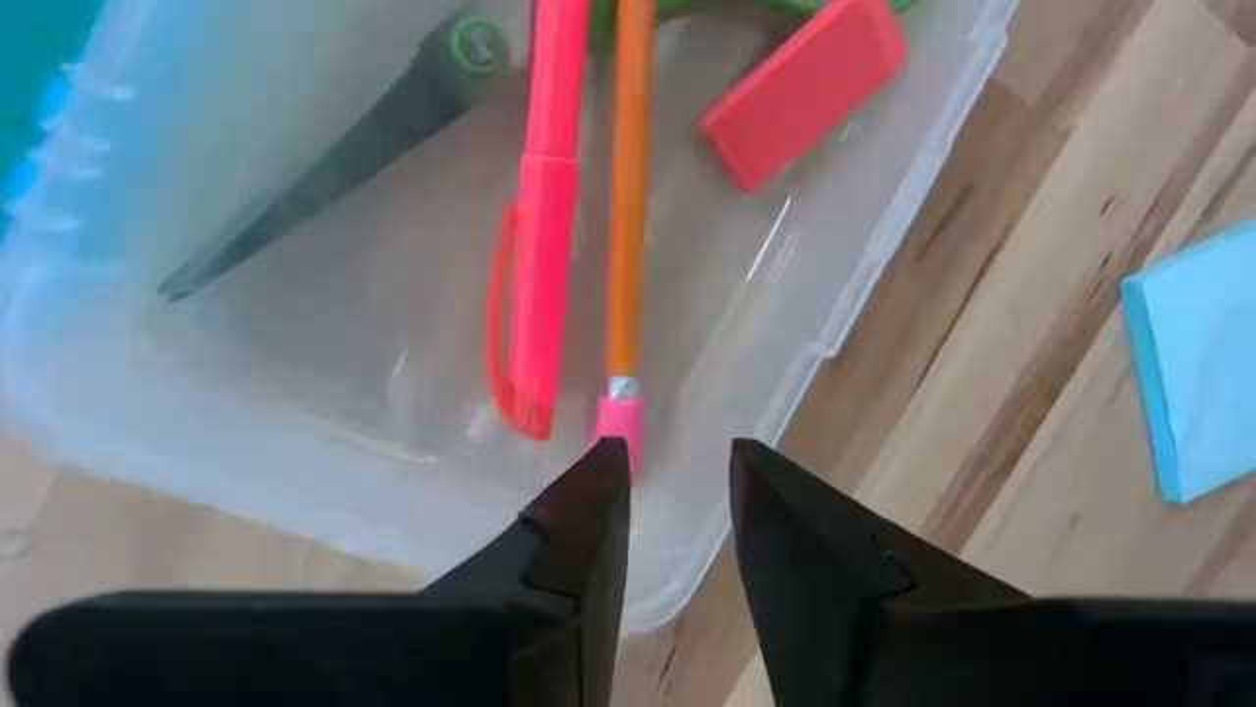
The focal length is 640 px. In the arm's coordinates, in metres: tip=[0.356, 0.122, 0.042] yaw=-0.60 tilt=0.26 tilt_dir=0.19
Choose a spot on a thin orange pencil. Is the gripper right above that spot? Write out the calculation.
Thin orange pencil: at (621, 413)
Going straight down, the gripper lands at: (644, 411)
Gap right in the picture: about -0.006 m
Gap up in the picture: about 0.001 m
Picture right, in the arm's axes = (cos(yaw), sin(yaw)) = (cos(-0.60), sin(-0.60)) = (0.825, -0.565)
Picture up, in the arm's axes = (-sin(yaw), cos(yaw)) = (0.565, 0.825)
Move = gap right * picture right + gap up * picture up = -0.006 * (0.825, -0.565) + 0.001 * (0.565, 0.825) = (-0.004, 0.004) m
Goal = tip + move = (0.356, 0.122) + (-0.004, 0.004) = (0.352, 0.126) m
Length of the move = sqrt((-0.004)^2 + 0.004^2) = 0.006 m
Lined up (within 0.02 m)? 0.006 < 0.02, so yes
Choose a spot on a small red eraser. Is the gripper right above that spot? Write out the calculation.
Small red eraser: at (838, 59)
Going straight down, the gripper lands at: (644, 411)
Gap right in the picture: about 0.044 m
Gap up in the picture: about 0.080 m
Picture right, in the arm's axes = (cos(yaw), sin(yaw)) = (cos(-0.60), sin(-0.60)) = (0.825, -0.565)
Picture up, in the arm's axes = (-sin(yaw), cos(yaw)) = (0.565, 0.825)
Move = gap right * picture right + gap up * picture up = 0.044 * (0.825, -0.565) + 0.080 * (0.565, 0.825) = (0.081, 0.041) m
Goal = tip + move = (0.356, 0.122) + (0.081, 0.041) = (0.437, 0.163) m
Length of the move = sqrt(0.081^2 + 0.041^2) = 0.091 m
Lined up (within 0.02 m)? 0.091 >= 0.02, so no
